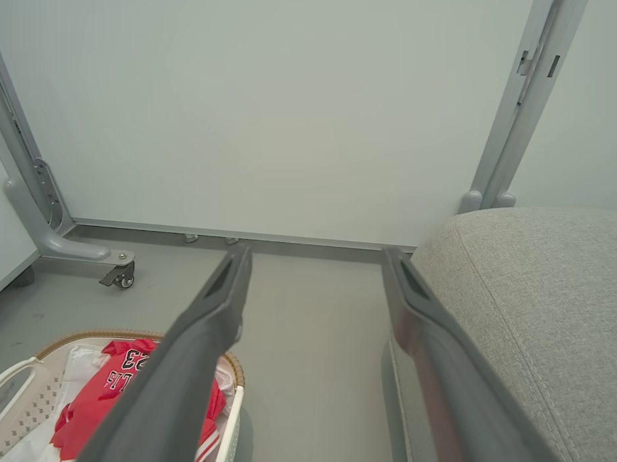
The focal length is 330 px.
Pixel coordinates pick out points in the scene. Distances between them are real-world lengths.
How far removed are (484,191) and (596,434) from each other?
0.561 m

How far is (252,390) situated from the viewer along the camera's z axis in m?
0.556

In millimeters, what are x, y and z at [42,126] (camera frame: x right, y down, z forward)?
(-576, -227, 680)

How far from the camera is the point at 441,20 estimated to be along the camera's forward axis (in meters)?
0.522

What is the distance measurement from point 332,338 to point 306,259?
244mm

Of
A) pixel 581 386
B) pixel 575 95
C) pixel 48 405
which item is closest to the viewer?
pixel 581 386

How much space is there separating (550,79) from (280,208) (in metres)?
0.565

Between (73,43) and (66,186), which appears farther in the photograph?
(66,186)

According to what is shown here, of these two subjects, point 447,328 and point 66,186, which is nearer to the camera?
point 447,328

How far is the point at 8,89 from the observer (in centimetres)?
63.0

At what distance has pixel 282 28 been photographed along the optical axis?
0.546 meters

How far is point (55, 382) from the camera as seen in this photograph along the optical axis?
450mm

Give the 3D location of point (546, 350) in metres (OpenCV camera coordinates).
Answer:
(0.185, 0.093, 0.251)

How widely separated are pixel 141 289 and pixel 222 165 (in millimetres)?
340

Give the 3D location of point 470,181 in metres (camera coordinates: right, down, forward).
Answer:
(0.335, -0.102, 0.674)

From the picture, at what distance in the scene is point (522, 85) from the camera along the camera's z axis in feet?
1.867

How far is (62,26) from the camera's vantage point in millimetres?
565

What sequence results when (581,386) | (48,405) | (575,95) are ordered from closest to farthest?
(581,386)
(48,405)
(575,95)

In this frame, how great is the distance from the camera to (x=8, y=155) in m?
0.614

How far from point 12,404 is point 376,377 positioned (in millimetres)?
535

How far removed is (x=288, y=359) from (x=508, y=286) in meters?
0.419

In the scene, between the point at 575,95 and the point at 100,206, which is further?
the point at 100,206

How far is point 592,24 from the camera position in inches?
19.74
